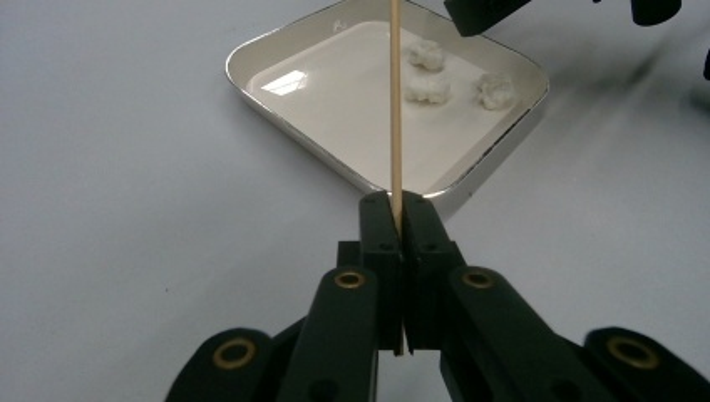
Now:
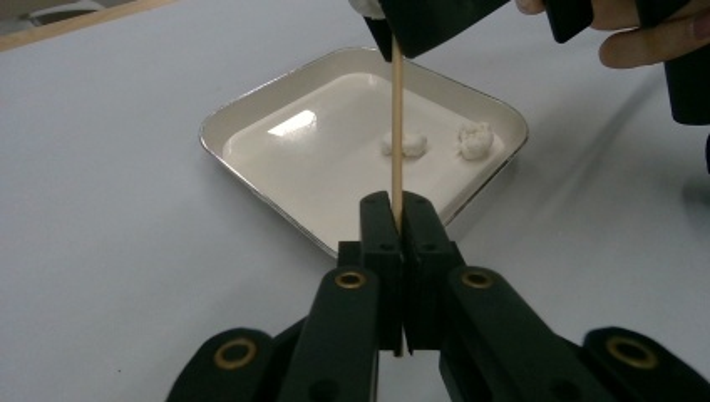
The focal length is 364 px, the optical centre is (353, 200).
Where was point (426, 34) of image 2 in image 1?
moved
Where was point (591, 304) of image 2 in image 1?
[603, 241]
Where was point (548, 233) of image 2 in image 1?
[564, 179]
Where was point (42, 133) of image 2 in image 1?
[53, 61]
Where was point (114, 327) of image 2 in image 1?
[157, 248]
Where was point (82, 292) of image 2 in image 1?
[120, 216]
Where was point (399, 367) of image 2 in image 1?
hidden
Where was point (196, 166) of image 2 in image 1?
[221, 102]
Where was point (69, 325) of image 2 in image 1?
[111, 245]
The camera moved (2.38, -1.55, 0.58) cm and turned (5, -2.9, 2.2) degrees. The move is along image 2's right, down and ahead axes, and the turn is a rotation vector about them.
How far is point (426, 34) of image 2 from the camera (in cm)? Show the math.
In image 1: it moved, so can't triangulate
Depth by eye: about 9.2 cm
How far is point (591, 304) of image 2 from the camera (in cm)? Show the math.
In image 1: (603, 241)
Lens distortion: small
Without the rotation = (603, 241) rotated by (-5, 2.9, -2.2) degrees = (637, 265)
Disparity in x = 637 - 591 = 46 px
Pixels from centre = 637 - 353 = 284 px
Depth = (focal length * move right - pixels from centre * move ahead) / disparity = (364 * 2.38 - 284 * 0.58) / 46 = (866.32 - 164.72) / 46 = 701.6 / 46 = 15.3 cm
